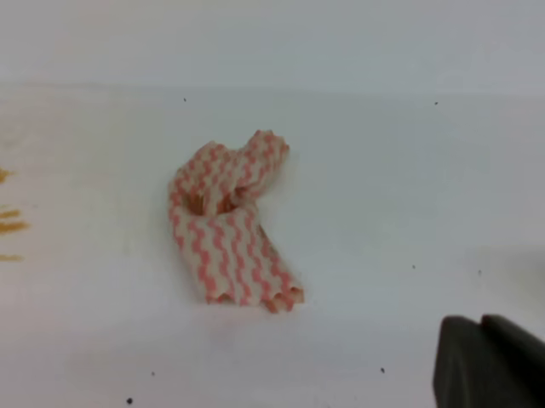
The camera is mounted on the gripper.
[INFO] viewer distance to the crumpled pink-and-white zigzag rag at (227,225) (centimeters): 36.0
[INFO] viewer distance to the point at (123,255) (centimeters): 37.2
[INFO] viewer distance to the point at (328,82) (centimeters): 60.0
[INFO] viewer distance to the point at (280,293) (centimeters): 33.9
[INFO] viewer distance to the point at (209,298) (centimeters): 31.9
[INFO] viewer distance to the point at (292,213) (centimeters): 42.1
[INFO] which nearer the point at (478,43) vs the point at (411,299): point at (411,299)
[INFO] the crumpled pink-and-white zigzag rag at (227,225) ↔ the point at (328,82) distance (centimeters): 30.7
